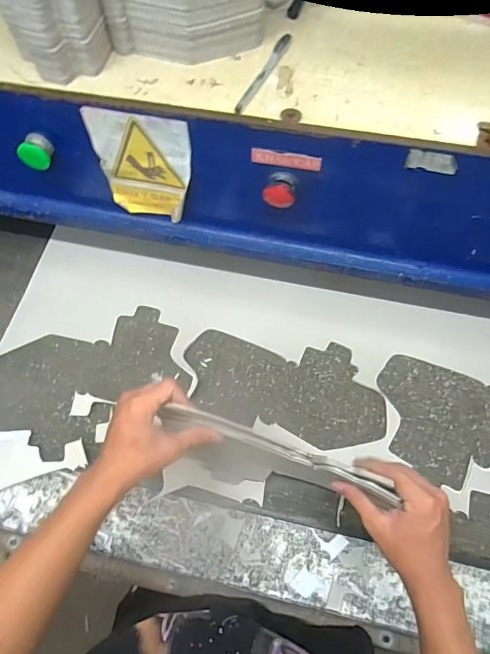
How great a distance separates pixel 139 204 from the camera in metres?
0.621

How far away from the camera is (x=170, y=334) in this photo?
703 millimetres

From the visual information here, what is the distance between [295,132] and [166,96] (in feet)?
0.529

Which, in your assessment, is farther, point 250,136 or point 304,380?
point 304,380

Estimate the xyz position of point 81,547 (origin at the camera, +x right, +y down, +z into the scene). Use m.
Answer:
(-0.152, 0.206, 0.403)

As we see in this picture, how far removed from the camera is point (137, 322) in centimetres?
71.6

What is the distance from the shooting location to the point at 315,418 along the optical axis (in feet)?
2.115

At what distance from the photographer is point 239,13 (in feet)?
1.599

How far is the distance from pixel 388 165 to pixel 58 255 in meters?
0.571

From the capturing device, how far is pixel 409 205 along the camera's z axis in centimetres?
52.8

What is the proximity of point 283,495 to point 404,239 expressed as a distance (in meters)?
0.389

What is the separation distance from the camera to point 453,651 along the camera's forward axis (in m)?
0.387

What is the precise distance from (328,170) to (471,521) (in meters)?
0.497

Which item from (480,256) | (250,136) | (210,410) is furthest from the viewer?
(210,410)

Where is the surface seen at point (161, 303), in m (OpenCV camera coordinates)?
(-0.141, -0.039, 0.724)

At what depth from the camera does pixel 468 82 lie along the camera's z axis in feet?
1.642

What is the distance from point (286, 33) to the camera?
527mm

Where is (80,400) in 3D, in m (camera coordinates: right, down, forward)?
(-0.246, 0.111, 0.648)

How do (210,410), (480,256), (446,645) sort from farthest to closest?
(210,410) → (480,256) → (446,645)

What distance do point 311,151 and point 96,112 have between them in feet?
0.819

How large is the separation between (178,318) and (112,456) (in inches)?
12.64

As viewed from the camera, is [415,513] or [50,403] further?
[50,403]

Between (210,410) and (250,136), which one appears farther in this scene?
(210,410)
